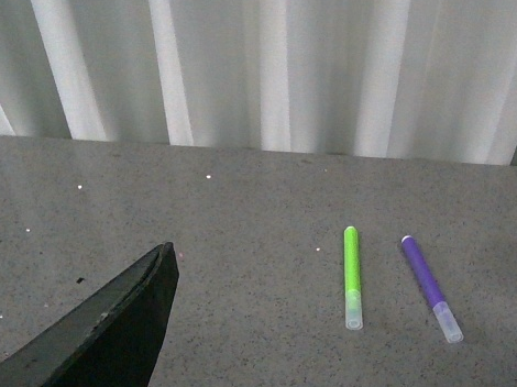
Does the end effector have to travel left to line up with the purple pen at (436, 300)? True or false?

false

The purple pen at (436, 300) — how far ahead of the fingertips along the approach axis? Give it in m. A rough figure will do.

Still 0.23 m.

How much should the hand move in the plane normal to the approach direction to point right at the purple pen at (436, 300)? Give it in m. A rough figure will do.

Shift 0.12 m to the right and 0.25 m down.

